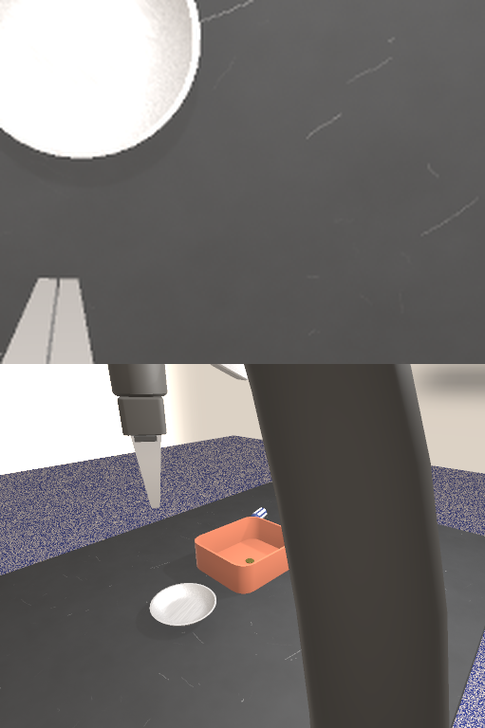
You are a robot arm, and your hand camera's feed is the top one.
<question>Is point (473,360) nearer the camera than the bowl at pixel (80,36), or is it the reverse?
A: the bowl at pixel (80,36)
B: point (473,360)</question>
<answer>A: the bowl at pixel (80,36)</answer>
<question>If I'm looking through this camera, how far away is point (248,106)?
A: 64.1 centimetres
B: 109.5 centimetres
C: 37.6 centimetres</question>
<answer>C: 37.6 centimetres</answer>
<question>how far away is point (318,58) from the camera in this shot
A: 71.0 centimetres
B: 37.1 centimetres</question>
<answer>B: 37.1 centimetres</answer>
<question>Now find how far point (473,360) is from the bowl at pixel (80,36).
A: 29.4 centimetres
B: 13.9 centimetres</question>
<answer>A: 29.4 centimetres</answer>
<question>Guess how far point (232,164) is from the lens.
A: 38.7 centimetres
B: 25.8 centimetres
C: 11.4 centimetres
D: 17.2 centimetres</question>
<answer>A: 38.7 centimetres</answer>
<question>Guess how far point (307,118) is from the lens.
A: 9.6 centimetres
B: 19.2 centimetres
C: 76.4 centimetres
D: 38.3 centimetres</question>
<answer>D: 38.3 centimetres</answer>
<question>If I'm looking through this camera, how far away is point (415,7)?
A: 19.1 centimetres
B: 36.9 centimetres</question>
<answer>B: 36.9 centimetres</answer>
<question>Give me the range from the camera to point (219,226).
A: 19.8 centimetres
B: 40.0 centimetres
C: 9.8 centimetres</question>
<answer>B: 40.0 centimetres</answer>
